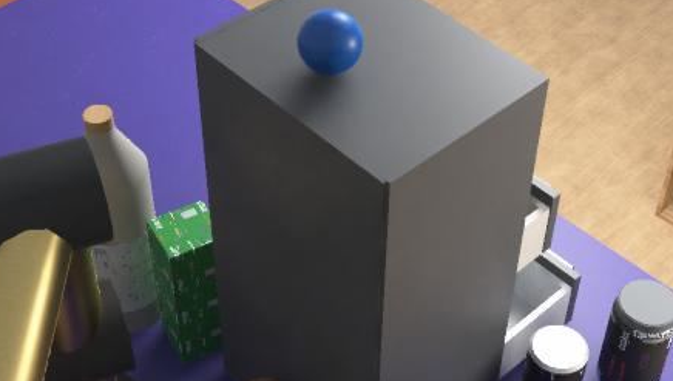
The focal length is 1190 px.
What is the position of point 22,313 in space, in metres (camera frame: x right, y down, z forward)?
(-0.262, 0.103, 1.018)

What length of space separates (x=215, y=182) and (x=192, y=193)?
447 millimetres

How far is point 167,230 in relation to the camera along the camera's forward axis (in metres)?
1.31

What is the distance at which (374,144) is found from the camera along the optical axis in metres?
0.97

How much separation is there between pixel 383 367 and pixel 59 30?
0.98 meters

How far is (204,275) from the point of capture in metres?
1.33

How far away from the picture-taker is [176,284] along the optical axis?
1316 millimetres

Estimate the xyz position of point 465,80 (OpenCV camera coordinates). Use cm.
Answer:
(11.3, -9.6, 103.3)

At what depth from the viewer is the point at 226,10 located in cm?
191.1

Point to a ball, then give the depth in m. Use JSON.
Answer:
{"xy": [329, 42], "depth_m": 0.995}

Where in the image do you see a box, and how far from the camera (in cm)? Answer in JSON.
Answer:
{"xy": [186, 279], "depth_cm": 131.9}

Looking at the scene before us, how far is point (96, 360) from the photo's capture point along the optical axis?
1.20 metres

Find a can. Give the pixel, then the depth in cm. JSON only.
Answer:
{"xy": [551, 378], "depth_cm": 127.0}

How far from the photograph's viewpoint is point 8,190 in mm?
1034

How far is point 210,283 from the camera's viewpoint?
1344 mm
